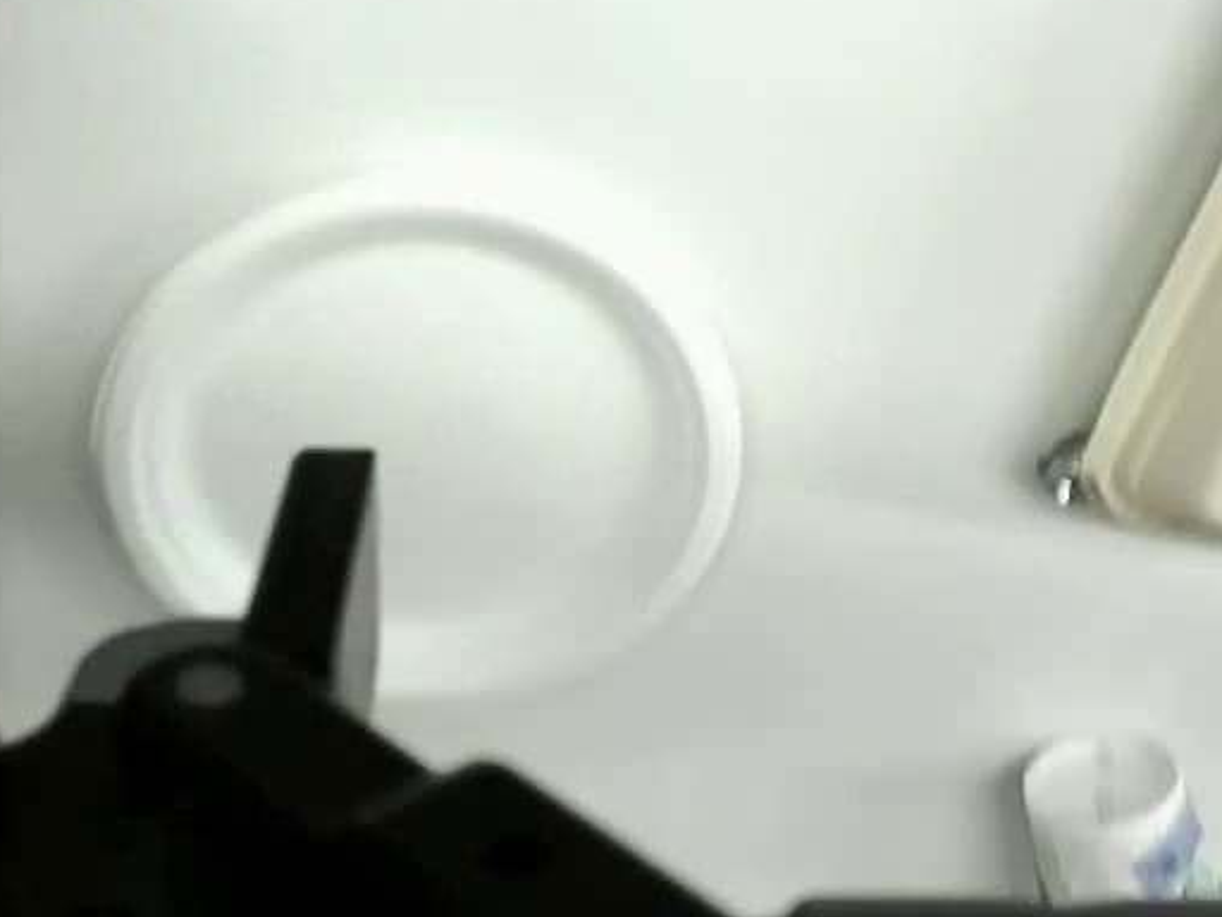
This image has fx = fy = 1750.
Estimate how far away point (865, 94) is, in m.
0.560
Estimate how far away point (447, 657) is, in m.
0.654
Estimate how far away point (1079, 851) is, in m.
0.685
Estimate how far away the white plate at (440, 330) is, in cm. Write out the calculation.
Real size ≈ 22.0 cm
Opposite edges: (96, 438), (738, 438)
Apparent size = 738 − 96 = 642 px
Distance from the camera = focal length × real size ÷ apparent size = 1750 × 22.0 ÷ 642 = 60.0 cm
